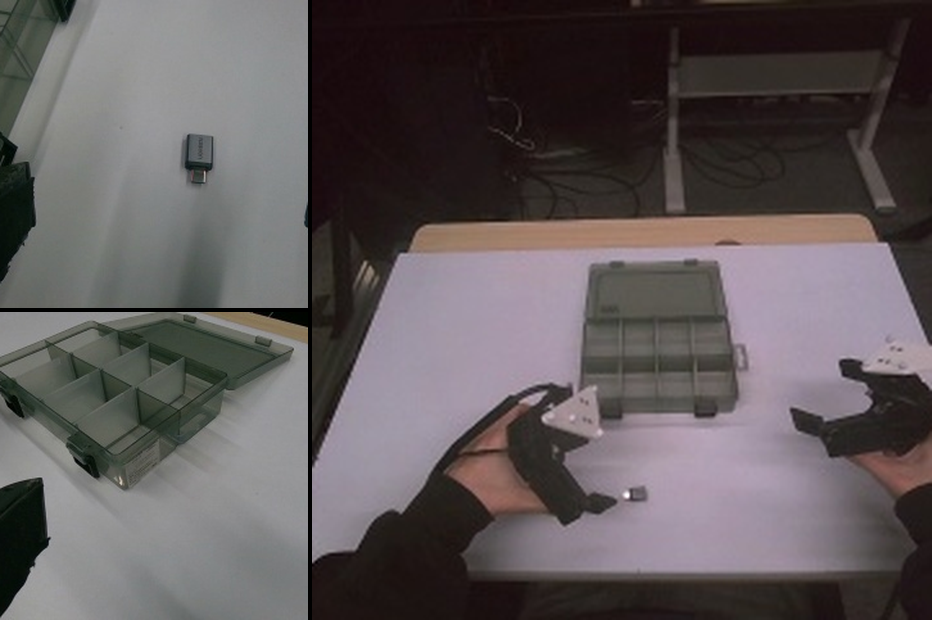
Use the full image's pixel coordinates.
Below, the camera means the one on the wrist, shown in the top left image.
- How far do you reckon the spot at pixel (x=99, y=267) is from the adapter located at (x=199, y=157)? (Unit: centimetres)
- approximately 7.6 centimetres
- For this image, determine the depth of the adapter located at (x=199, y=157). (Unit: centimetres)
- approximately 15.0 centimetres
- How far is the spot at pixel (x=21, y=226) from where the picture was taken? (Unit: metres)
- approximately 0.075 metres
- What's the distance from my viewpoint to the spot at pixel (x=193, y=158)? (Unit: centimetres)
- approximately 15.0 centimetres
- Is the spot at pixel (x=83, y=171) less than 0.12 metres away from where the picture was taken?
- no
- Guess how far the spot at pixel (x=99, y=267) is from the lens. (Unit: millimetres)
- approximately 138 millimetres
